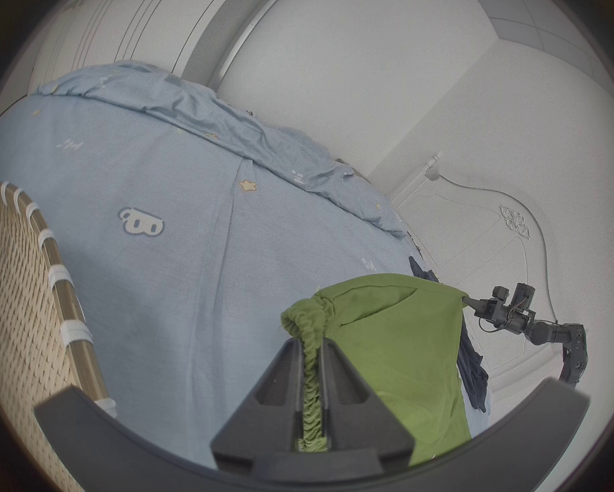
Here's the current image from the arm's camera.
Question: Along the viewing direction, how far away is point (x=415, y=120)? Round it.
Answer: Looks like 1.24 metres.

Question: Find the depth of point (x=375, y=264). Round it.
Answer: Looks like 0.41 metres.

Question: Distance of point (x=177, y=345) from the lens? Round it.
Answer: That's 0.10 metres.

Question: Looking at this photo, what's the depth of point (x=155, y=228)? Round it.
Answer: Around 0.14 metres.

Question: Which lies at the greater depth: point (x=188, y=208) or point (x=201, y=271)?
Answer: Point (x=188, y=208) is the farther one.

